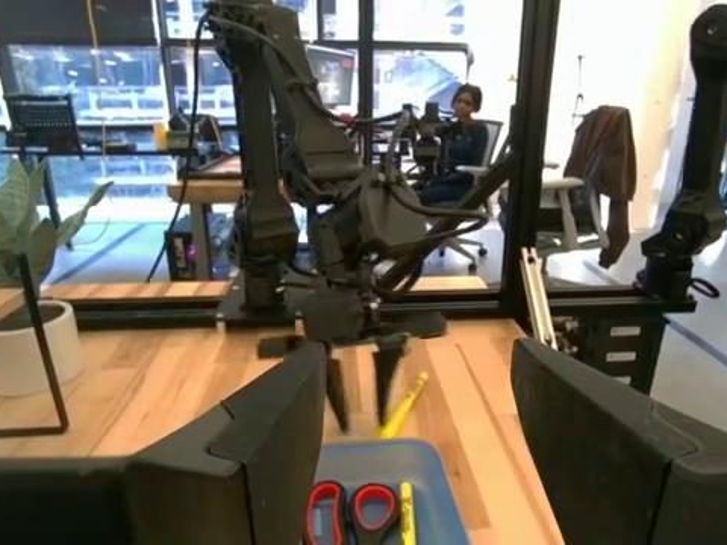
Q1. The spot at pixel (x=61, y=64) or the spot at pixel (x=382, y=367), farther from camera? Return JSON.
A1. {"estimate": "spot at pixel (x=61, y=64)"}

Q2. am i right that the spot at pixel (x=38, y=218) is further from camera than the spot at pixel (x=435, y=37)
Return JSON.
A2. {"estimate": false}

Q3. Looking at this photo, what's the depth of the spot at pixel (x=709, y=233) in cm? Return JSON.
A3. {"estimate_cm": 68.5}

Q4. i need the depth for the spot at pixel (x=67, y=317)
In cm, please. Return JSON.
A4. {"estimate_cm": 56.1}

Q5. i need the depth for the spot at pixel (x=43, y=147)
In cm, please. Return JSON.
A5. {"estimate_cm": 390.4}

Q6. How distant is the spot at pixel (x=61, y=64) from the spot at pixel (x=382, y=367) in cm? Return JSON.
A6. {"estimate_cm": 435.5}

